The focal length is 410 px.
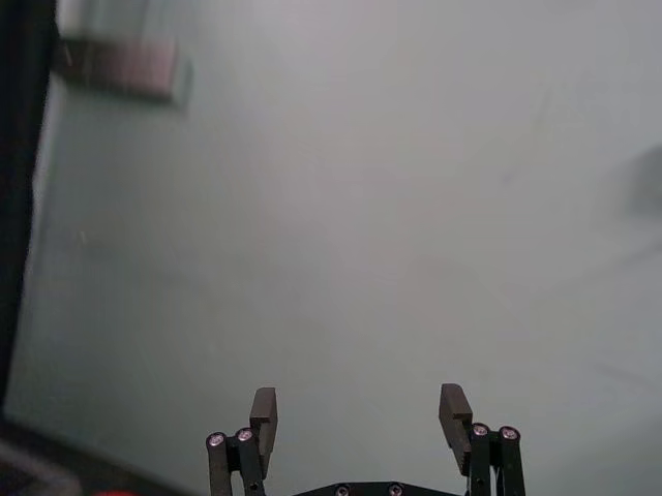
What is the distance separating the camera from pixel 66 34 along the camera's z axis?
773 mm

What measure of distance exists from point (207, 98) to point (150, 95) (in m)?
0.115

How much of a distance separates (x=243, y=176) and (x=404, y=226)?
11.53 inches

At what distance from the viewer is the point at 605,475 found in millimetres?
614

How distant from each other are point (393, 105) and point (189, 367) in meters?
0.587

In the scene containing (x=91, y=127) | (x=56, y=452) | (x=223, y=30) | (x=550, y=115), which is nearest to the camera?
(x=56, y=452)

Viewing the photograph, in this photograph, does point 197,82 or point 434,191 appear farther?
point 197,82

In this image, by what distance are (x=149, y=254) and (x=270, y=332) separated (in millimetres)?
273

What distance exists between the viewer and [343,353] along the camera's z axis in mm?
691

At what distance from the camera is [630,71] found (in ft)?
1.926

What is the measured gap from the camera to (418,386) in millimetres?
667

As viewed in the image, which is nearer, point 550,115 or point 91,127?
point 550,115

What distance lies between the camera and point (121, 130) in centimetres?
76.0

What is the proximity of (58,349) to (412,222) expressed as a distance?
735 millimetres

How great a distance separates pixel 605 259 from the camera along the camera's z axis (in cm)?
60.1

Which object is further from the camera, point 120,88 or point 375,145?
point 120,88

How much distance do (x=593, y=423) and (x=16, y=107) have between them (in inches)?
43.82

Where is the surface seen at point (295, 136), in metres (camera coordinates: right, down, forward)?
(-0.060, -0.191, 0.692)

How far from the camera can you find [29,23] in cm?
72.7

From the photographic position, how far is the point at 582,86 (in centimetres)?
60.0

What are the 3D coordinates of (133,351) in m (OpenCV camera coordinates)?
(-0.375, 0.197, 0.774)

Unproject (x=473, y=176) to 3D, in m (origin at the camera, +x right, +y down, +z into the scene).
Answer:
(0.223, -0.114, 0.636)

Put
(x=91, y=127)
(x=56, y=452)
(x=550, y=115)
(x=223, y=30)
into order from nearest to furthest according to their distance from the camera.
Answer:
(x=56, y=452), (x=550, y=115), (x=223, y=30), (x=91, y=127)
